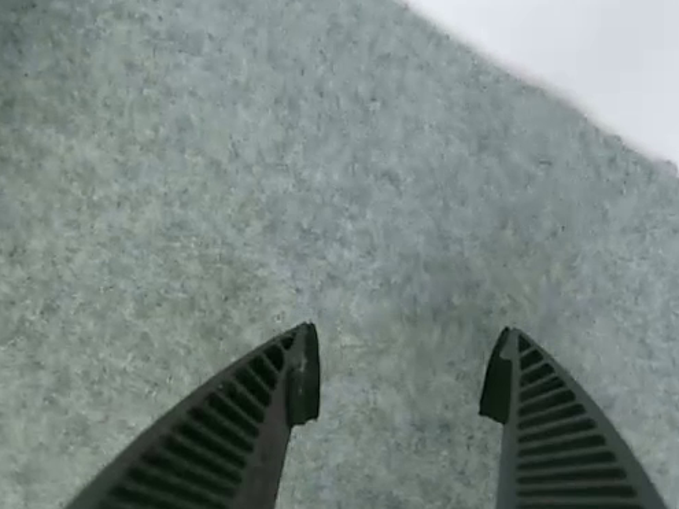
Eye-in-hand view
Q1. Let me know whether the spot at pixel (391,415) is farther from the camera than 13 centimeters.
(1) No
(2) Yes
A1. 2

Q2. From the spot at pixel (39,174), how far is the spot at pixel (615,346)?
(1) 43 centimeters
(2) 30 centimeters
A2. 2

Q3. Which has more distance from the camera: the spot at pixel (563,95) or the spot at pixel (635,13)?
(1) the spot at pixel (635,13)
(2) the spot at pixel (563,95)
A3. 2

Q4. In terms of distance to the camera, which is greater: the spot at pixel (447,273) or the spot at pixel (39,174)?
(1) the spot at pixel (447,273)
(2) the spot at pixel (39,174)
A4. 1

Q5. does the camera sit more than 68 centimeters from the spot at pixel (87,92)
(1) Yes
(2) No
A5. 2

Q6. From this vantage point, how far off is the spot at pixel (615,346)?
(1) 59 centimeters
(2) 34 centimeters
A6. 2

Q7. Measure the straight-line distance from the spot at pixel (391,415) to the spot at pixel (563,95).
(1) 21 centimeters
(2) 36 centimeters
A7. 1

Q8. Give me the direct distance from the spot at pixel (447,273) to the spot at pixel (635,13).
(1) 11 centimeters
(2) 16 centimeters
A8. 2

